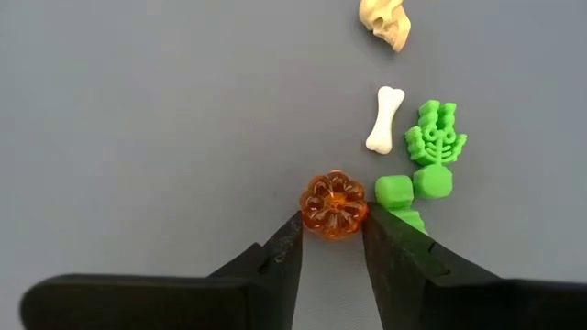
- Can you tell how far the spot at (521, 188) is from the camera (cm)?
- about 11.4 centimetres
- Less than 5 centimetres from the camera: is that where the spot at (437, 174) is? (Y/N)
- N
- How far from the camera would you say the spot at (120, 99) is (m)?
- about 0.108 metres
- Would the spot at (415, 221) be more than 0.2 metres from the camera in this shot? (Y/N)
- N
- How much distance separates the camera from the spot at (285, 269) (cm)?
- about 6.8 centimetres
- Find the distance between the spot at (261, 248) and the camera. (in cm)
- about 7.2 centimetres
